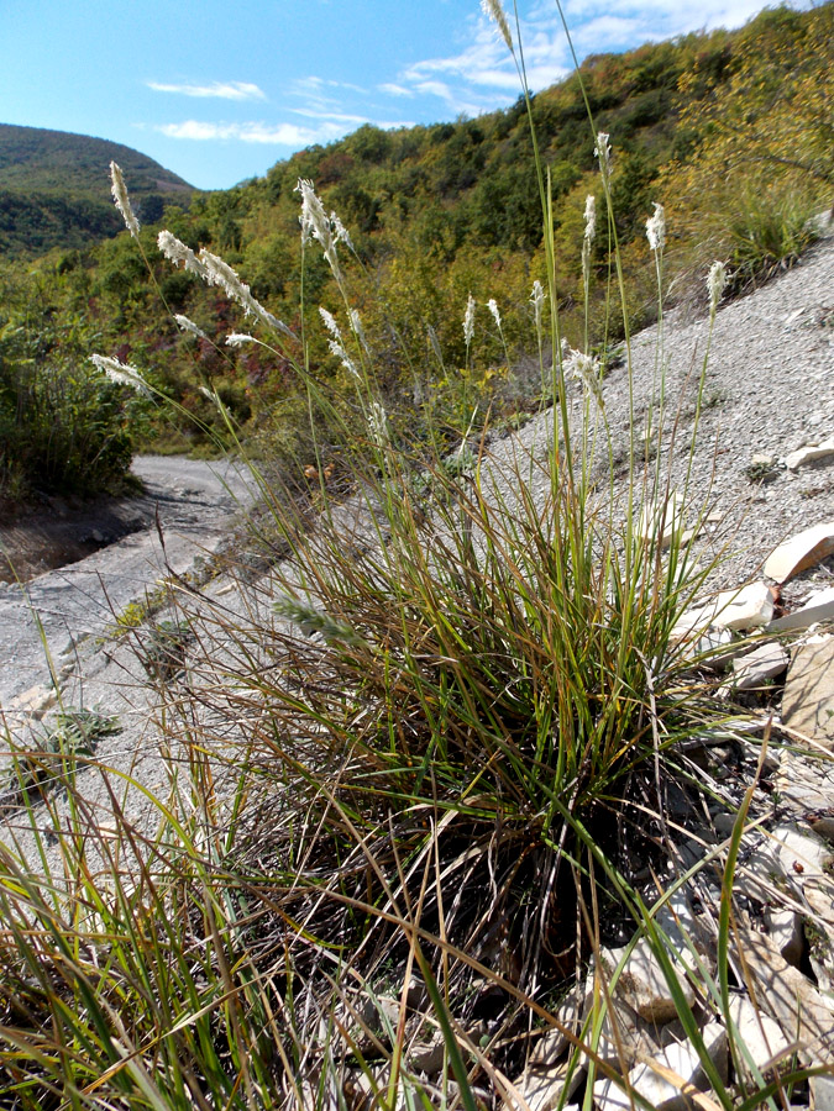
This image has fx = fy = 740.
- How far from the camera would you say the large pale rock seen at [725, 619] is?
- About 1098 mm.
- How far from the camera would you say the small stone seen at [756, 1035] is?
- About 653 mm.
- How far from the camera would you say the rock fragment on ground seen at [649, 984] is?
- About 702 mm.
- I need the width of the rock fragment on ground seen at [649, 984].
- About 85 mm.
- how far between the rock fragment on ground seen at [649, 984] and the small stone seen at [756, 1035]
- About 95 mm.
